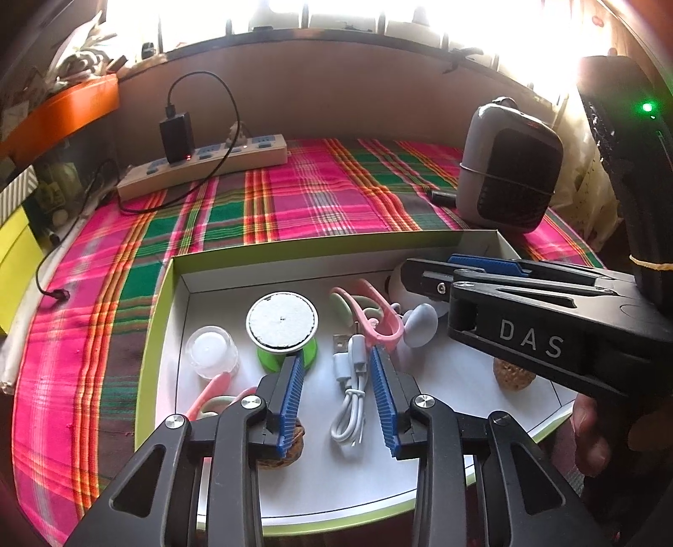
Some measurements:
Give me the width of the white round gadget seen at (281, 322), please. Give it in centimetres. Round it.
~3cm
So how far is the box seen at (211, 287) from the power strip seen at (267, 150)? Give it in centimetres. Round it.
~22cm
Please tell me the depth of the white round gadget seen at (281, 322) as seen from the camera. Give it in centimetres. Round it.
~12cm
